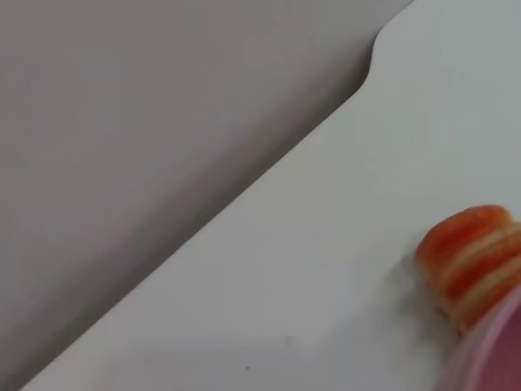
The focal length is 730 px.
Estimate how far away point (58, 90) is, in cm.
30.7
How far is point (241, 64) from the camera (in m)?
0.39
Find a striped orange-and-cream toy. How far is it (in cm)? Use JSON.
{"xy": [478, 253], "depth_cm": 33.5}
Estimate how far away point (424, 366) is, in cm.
34.1
